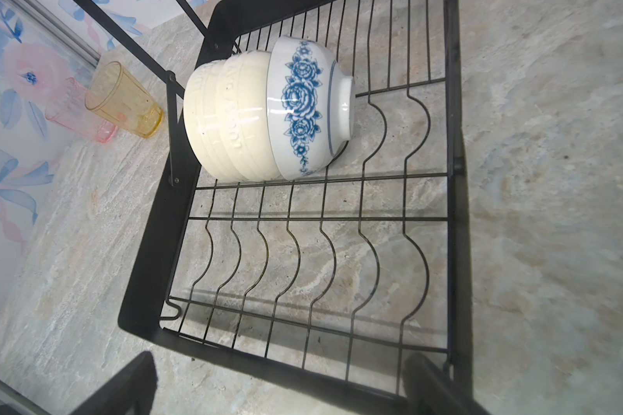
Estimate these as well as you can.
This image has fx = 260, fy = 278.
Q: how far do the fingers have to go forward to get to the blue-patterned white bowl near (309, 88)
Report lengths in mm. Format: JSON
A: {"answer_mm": 150}
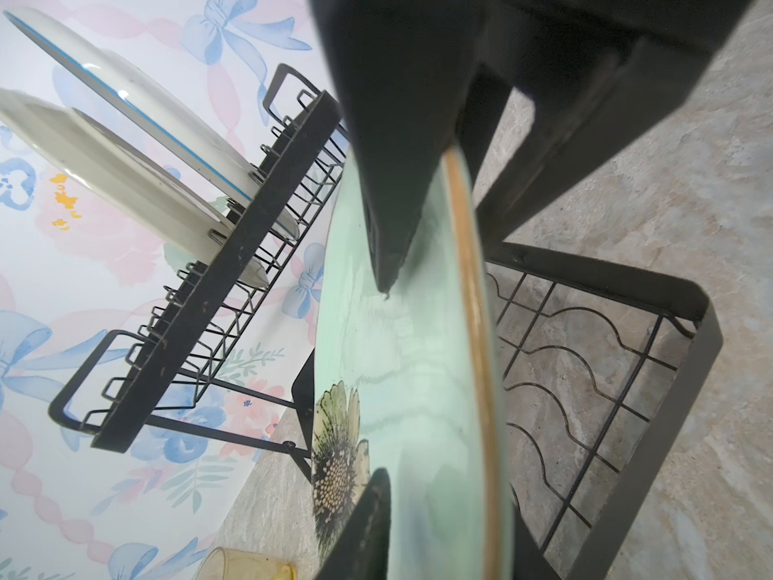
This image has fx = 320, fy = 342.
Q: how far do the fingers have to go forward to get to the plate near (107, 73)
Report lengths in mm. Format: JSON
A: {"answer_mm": 145}
